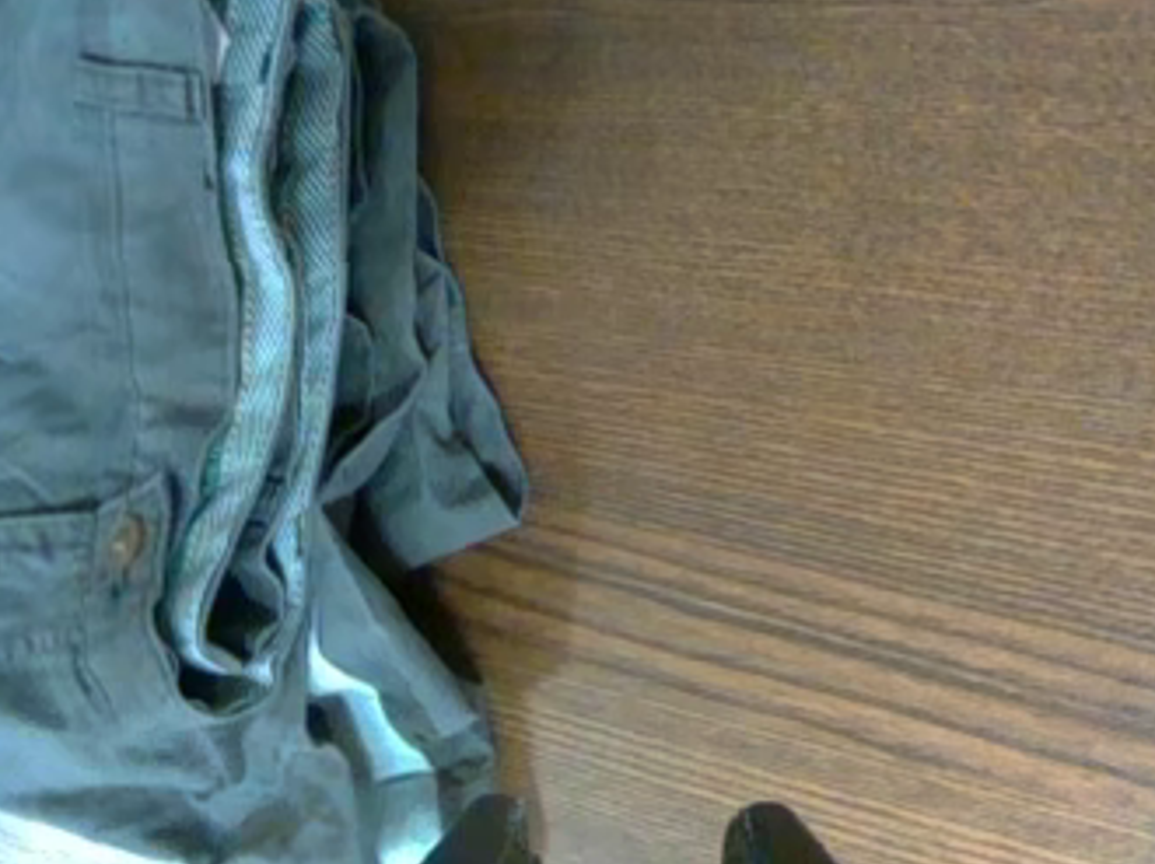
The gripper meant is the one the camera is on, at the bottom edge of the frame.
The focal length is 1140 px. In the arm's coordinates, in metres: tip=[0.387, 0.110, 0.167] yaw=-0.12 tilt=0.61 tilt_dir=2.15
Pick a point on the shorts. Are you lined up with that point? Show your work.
Shorts: pixel (40, 414)
Spot straight below the gripper: (944, 618)
Error right in the image: about -0.203 m
Error up in the image: about 0.044 m
Image right, in the arm's axes = (cos(yaw), sin(yaw)) = (cos(-0.12), sin(-0.12)) = (0.993, -0.120)
Image up, in the arm's axes = (-sin(yaw), cos(yaw)) = (0.120, 0.993)
Move = error right * image right + error up * image up = -0.203 * (0.993, -0.120) + 0.044 * (0.120, 0.993) = (-0.196, 0.068) m
Goal = tip + move = (0.387, 0.110) + (-0.196, 0.068) = (0.191, 0.178) m
Distance to move = sqrt((-0.196)^2 + 0.068^2) = 0.207 m
Lined up (within 0.02 m)? 0.207 >= 0.02, so no
